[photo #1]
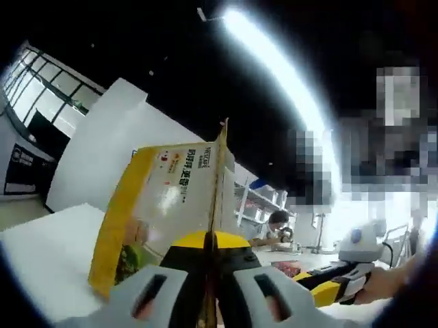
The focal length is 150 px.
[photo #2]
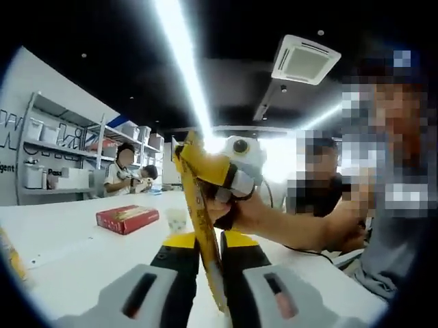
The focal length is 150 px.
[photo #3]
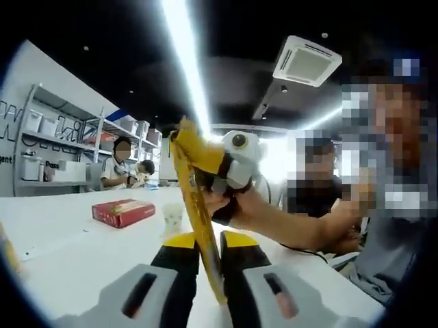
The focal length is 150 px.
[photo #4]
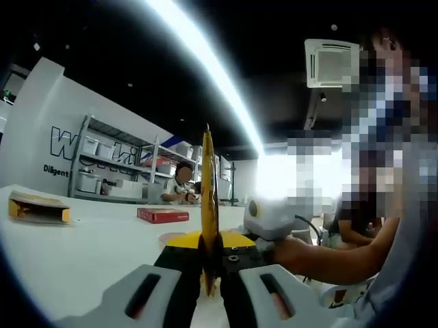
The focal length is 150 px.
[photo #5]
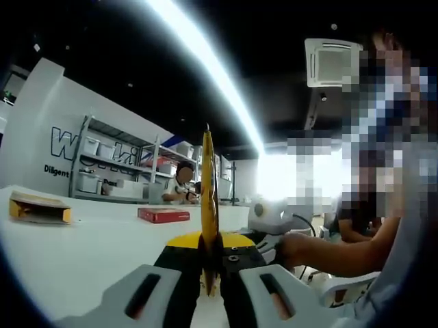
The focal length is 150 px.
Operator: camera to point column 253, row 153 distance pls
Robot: 17.4 ft
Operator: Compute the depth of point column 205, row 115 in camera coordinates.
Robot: 10.6 ft
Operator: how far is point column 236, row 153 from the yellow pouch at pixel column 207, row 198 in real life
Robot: 18.3 ft
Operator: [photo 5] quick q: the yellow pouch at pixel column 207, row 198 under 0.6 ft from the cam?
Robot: Yes
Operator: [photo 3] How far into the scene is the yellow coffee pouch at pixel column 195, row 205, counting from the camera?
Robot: 0.3 ft
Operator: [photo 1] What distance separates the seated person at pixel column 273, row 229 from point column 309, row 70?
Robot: 6.8 ft
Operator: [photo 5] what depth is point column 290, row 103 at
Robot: 8.5 ft
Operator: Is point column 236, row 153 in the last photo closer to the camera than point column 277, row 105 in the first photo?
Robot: No
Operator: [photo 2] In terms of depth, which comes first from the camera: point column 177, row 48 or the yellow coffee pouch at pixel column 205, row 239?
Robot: The yellow coffee pouch at pixel column 205, row 239
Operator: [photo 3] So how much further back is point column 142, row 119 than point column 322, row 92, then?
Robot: 5.9 ft
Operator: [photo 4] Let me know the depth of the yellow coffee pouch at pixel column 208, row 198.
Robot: 0.3 ft
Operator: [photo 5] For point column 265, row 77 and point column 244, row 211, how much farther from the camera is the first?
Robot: 2.2 ft
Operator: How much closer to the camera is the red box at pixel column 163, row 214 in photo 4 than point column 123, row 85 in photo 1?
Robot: 4.2 ft
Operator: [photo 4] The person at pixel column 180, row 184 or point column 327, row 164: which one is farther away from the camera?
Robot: Point column 327, row 164
